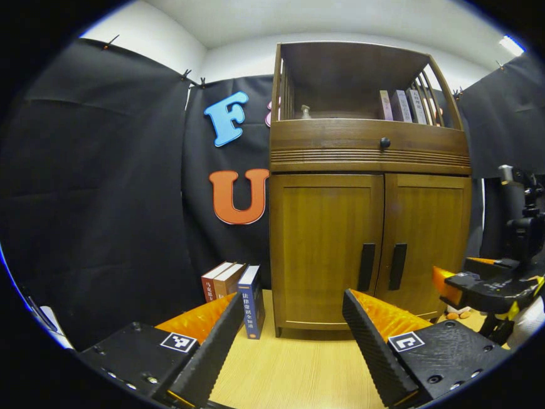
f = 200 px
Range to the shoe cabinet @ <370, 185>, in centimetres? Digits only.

42.0

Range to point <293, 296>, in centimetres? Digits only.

49.6

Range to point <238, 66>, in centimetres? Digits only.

101.2

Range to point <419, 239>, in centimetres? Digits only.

39.7

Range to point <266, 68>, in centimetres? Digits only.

97.3

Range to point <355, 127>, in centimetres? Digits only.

42.3

